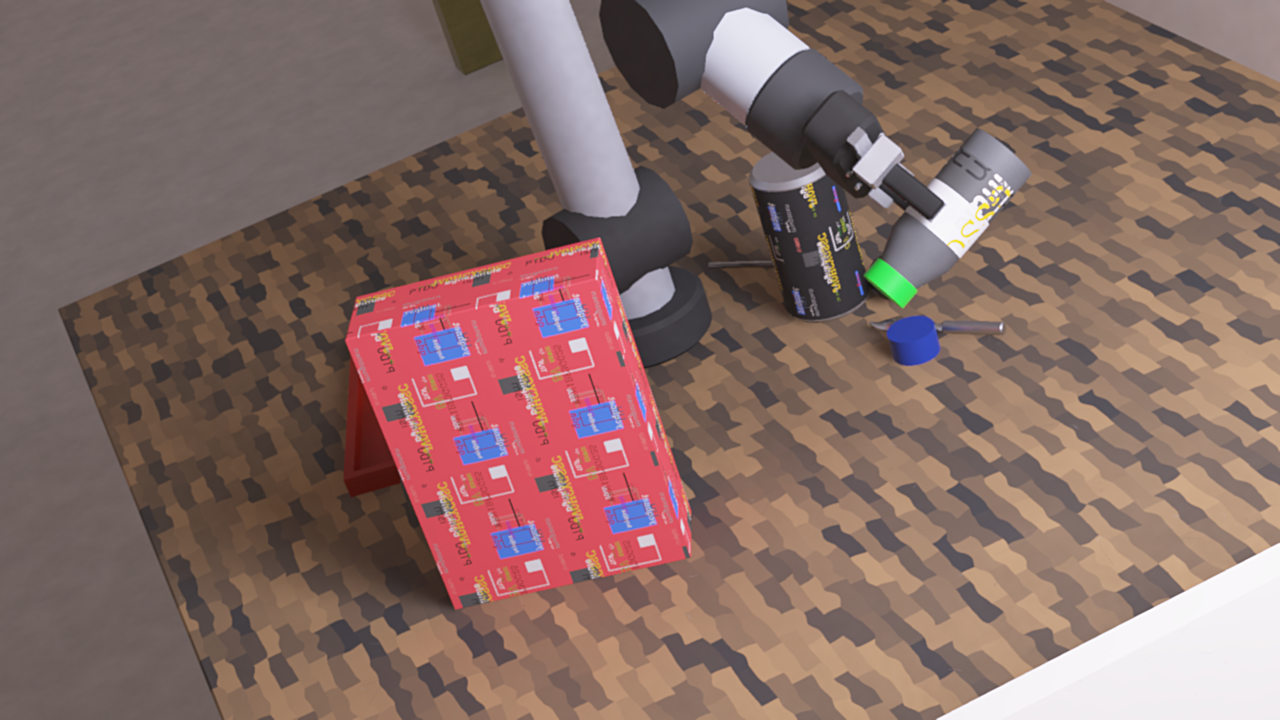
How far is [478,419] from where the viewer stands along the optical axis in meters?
1.444

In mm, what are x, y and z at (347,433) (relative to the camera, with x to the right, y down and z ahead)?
(-224, 56, 1733)

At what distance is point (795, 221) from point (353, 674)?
0.462 m

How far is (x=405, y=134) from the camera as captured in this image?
4070 millimetres

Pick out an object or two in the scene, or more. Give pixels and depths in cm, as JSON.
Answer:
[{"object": "can", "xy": [809, 240], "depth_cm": 166.5}]

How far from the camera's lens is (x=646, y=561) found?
1.499 m

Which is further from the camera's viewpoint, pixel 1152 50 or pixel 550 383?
pixel 1152 50

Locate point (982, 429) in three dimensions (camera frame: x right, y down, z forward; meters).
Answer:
(0.231, 0.047, 1.528)

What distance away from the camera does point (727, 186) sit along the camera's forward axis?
194.3 cm

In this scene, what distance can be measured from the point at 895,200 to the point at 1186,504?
0.265 m

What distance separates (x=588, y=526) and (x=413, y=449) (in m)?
0.126

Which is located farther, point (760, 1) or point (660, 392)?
point (660, 392)

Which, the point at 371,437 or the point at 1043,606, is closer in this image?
the point at 1043,606

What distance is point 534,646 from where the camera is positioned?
146.3 cm

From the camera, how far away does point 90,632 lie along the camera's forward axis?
9.711 feet

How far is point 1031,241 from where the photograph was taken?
1.720 meters

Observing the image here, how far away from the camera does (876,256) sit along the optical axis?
1768 mm

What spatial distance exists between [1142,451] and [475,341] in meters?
0.433
